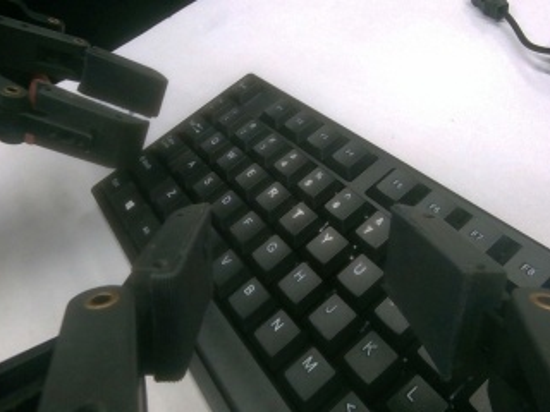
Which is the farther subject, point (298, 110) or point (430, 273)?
point (298, 110)

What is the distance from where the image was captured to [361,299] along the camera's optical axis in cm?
13.8

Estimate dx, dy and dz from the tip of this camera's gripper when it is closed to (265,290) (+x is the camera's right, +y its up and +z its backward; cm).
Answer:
(-1.0, -2.8, -3.7)

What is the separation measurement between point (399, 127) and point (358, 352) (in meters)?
0.14

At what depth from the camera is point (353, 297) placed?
140 mm

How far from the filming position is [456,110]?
0.21m

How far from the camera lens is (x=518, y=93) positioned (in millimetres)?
207

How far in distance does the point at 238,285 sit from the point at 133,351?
103 millimetres

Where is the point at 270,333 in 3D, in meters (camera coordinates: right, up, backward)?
(-0.002, -0.048, -0.139)

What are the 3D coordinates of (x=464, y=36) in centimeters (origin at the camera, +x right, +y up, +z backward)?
(12.5, 11.2, -24.8)

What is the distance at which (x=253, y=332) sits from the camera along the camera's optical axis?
0.472 feet

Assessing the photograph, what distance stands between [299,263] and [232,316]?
0.116ft

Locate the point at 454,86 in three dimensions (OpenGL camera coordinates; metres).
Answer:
(0.106, 0.071, -0.222)

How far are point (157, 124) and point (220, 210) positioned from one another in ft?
0.42

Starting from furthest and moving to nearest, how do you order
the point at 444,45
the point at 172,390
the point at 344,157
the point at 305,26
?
the point at 305,26 → the point at 444,45 → the point at 344,157 → the point at 172,390

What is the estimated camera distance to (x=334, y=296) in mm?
141

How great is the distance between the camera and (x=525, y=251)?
133mm

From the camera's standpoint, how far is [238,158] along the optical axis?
0.650 feet

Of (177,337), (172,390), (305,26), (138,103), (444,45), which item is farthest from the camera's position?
(305,26)

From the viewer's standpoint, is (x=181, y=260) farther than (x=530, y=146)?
No

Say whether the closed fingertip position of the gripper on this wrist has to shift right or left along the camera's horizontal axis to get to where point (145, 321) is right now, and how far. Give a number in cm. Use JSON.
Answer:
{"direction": "left", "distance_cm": 2.9}

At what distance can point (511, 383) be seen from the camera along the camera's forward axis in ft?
0.21

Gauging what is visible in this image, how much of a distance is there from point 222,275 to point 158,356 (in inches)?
3.58

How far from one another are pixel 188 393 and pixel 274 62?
231 mm

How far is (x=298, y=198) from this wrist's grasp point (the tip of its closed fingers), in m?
0.07

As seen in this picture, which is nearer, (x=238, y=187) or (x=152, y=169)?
(x=238, y=187)

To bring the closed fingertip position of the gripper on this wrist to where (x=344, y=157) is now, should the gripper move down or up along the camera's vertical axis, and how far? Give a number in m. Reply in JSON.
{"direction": "up", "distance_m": 0.030}
